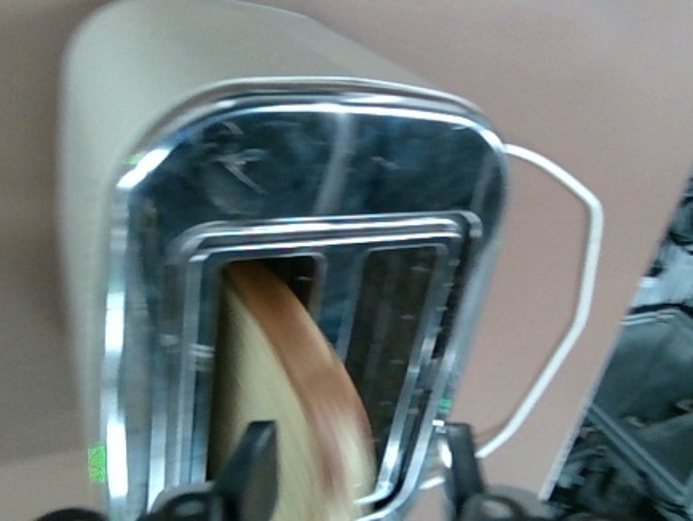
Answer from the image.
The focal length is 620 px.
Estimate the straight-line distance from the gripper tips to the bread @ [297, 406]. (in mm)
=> Estimated at 29 millimeters.
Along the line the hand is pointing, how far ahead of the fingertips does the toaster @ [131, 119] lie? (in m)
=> 0.034 meters.
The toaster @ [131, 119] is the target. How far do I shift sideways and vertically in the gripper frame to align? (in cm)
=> Move the gripper 7.2 centimeters to the left and 9.1 centimeters up.
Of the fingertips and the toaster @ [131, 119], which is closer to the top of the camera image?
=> The toaster @ [131, 119] is closer to the top edge than the fingertips.
